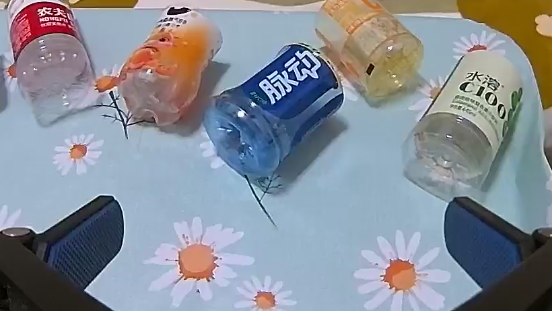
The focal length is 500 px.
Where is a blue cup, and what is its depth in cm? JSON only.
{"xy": [275, 109], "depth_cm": 33.1}
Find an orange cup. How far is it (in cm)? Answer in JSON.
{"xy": [169, 69], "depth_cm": 35.8}
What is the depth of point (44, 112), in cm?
39.4
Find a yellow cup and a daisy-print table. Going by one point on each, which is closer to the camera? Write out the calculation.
Yellow cup: pixel (369, 48), depth ~ 38.6 cm
Daisy-print table: pixel (152, 207), depth ~ 34.1 cm
Compare the depths: 34.1 < 38.6
Closer: daisy-print table
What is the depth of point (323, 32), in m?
0.427
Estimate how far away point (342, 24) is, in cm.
40.6
